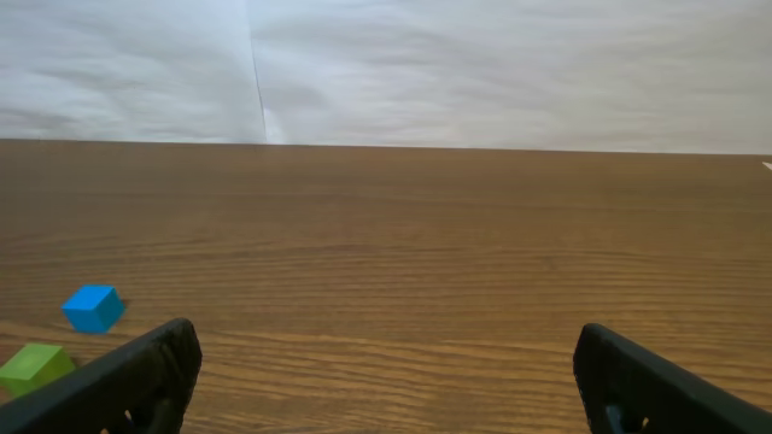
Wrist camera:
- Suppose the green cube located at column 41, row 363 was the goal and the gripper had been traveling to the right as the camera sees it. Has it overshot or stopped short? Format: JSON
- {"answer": "overshot"}
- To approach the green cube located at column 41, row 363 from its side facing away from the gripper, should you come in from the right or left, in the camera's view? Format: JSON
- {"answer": "left"}
